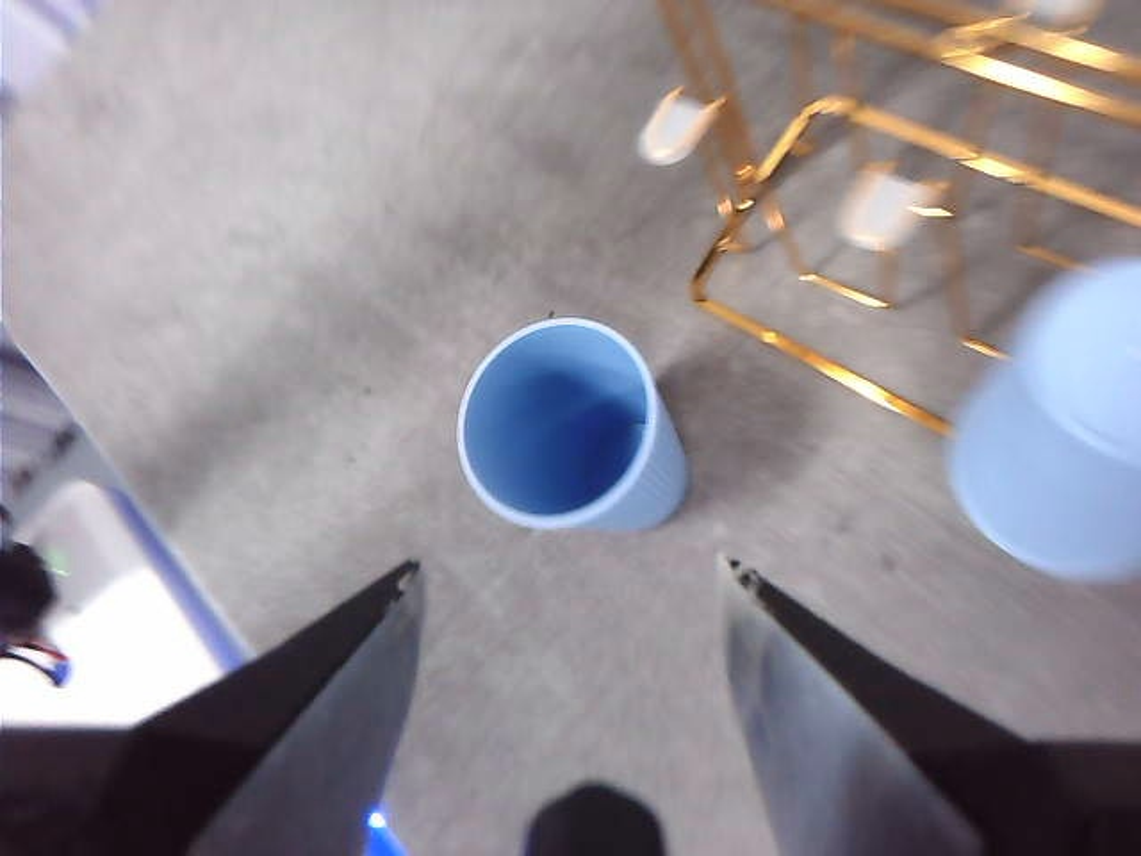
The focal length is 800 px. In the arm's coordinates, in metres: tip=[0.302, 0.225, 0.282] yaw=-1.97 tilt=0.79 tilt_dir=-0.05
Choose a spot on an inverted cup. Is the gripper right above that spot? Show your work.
Inverted cup: at (1052, 428)
Spot straight below the gripper: (774, 691)
Gap right in the image ≈ 0.094 m
Gap up in the image ≈ 0.062 m
Image right, in the arm's axes = (cos(yaw), sin(yaw)) = (cos(-1.97), sin(-1.97)) = (-0.389, -0.921)
Image up, in the arm's axes = (-sin(yaw), cos(yaw)) = (0.921, -0.389)
Move = gap right × image right + gap up × image up = 0.094 × (-0.389, -0.921) + 0.062 × (0.921, -0.389) = (0.021, -0.111) m
New position = tip + move = (0.302, 0.225) + (0.021, -0.111) = (0.323, 0.114) m
Distance to move = √(0.021² + (-0.111)²) = 0.113 m
Lined up (within 0.02 m)? 0.113 ≥ 0.02, so no
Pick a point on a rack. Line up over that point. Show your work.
Rack: at (828, 107)
Spot straight below the gripper: (774, 691)
Gap right in the image ≈ 0.051 m
Gap up in the image ≈ 0.288 m
Image right, in the arm's axes = (cos(yaw), sin(yaw)) = (cos(-1.97), sin(-1.97)) = (-0.389, -0.921)
Image up, in the arm's axes = (-sin(yaw), cos(yaw)) = (0.921, -0.389)
Move = gap right × image right + gap up × image up = 0.051 × (-0.389, -0.921) + 0.288 × (0.921, -0.389) = (0.245, -0.159) m
New position = tip + move = (0.302, 0.225) + (0.245, -0.159) = (0.547, 0.066) m
Distance to move = √(0.245² + (-0.159)²) = 0.292 m
Lined up before moving (within 0.02 m)? 0.292 ≥ 0.02, so no
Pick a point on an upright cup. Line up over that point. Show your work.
Upright cup: at (567, 428)
Spot straight below the gripper: (774, 691)
Gap right in the image ≈ -0.084 m
Gap up in the image ≈ 0.119 m
Image right, in the arm's axes = (cos(yaw), sin(yaw)) = (cos(-1.97), sin(-1.97)) = (-0.389, -0.921)
Image up, in the arm's axes = (-sin(yaw), cos(yaw)) = (0.921, -0.389)
Move = gap right × image right + gap up × image up = -0.084 × (-0.389, -0.921) + 0.119 × (0.921, -0.389) = (0.142, 0.031) m
New position = tip + move = (0.302, 0.225) + (0.142, 0.031) = (0.444, 0.256) m
Distance to move = √(0.142² + 0.031²) = 0.145 m
Lined up before moving (within 0.02 m)? 0.145 ≥ 0.02, so no
